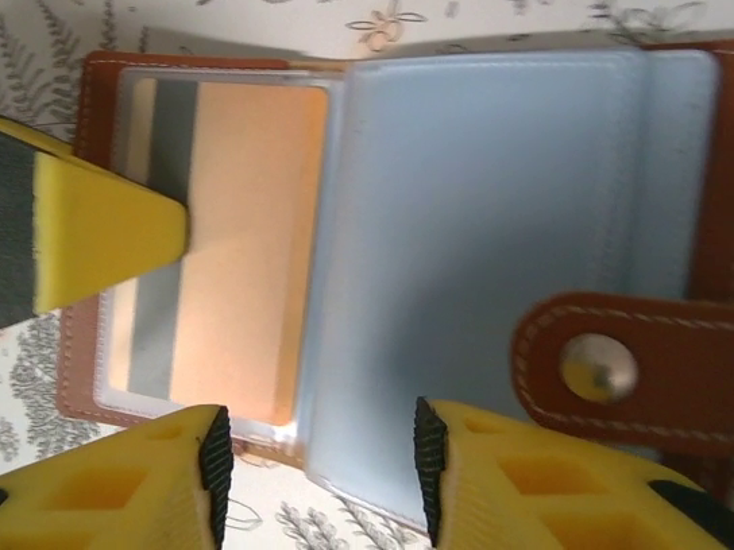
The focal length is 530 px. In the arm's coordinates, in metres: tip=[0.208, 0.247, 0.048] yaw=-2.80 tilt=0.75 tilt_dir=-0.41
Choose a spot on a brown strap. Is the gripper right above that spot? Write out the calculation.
Brown strap: pixel (678, 368)
Going straight down, the gripper lands at: (388, 392)
Gap right in the image ≈ 0.053 m
Gap up in the image ≈ 0.014 m
Image right, in the arm's axes = (cos(yaw), sin(yaw)) = (cos(-2.80), sin(-2.80)) = (-0.942, -0.335)
Image up, in the arm's axes = (-sin(yaw), cos(yaw)) = (0.335, -0.942)
Move = gap right × image right + gap up × image up = 0.053 × (-0.942, -0.335) + 0.014 × (0.335, -0.942) = (-0.045, -0.031) m
Goal = tip + move = (0.208, 0.247) + (-0.045, -0.031) = (0.163, 0.216) m
Distance to move = √((-0.045)² + (-0.031)²) = 0.055 m
Lined up (within 0.02 m)? 0.055 ≥ 0.02, so no
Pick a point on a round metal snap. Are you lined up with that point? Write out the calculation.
Round metal snap: pixel (597, 368)
Going straight down, the gripper lands at: (388, 392)
Gap right in the image ≈ 0.043 m
Gap up in the image ≈ 0.013 m
Image right, in the arm's axes = (cos(yaw), sin(yaw)) = (cos(-2.80), sin(-2.80)) = (-0.942, -0.335)
Image up, in the arm's axes = (-sin(yaw), cos(yaw)) = (0.335, -0.942)
Move = gap right × image right + gap up × image up = 0.043 × (-0.942, -0.335) + 0.013 × (0.335, -0.942) = (-0.036, -0.027) m
Goal = tip + move = (0.208, 0.247) + (-0.036, -0.027) = (0.172, 0.220) m
Distance to move = √((-0.036)² + (-0.027)²) = 0.045 m
Lined up (within 0.02 m)? 0.045 ≥ 0.02, so no
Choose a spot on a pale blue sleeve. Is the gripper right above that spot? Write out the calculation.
Pale blue sleeve: pixel (489, 240)
Going straight down, the gripper lands at: (388, 392)
Gap right in the image ≈ 0.023 m
Gap up in the image ≈ 0.033 m
Image right, in the arm's axes = (cos(yaw), sin(yaw)) = (cos(-2.80), sin(-2.80)) = (-0.942, -0.335)
Image up, in the arm's axes = (-sin(yaw), cos(yaw)) = (0.335, -0.942)
Move = gap right × image right + gap up × image up = 0.023 × (-0.942, -0.335) + 0.033 × (0.335, -0.942) = (-0.011, -0.039) m
Goal = tip + move = (0.208, 0.247) + (-0.011, -0.039) = (0.197, 0.208) m
Distance to move = √((-0.011)² + (-0.039)²) = 0.041 m
Lined up (within 0.02 m)? 0.041 ≥ 0.02, so no
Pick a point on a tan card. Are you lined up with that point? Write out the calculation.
Tan card: pixel (239, 240)
Going straight down, the gripper lands at: (388, 392)
Gap right in the image ≈ -0.040 m
Gap up in the image ≈ 0.034 m
Image right, in the arm's axes = (cos(yaw), sin(yaw)) = (cos(-2.80), sin(-2.80)) = (-0.942, -0.335)
Image up, in the arm's axes = (-sin(yaw), cos(yaw)) = (0.335, -0.942)
Move = gap right × image right + gap up × image up = -0.040 × (-0.942, -0.335) + 0.034 × (0.335, -0.942) = (0.049, -0.019) m
Goal = tip + move = (0.208, 0.247) + (0.049, -0.019) = (0.257, 0.228) m
Distance to move = √(0.049² + (-0.019)²) = 0.053 m
Lined up (within 0.02 m)? 0.053 ≥ 0.02, so no
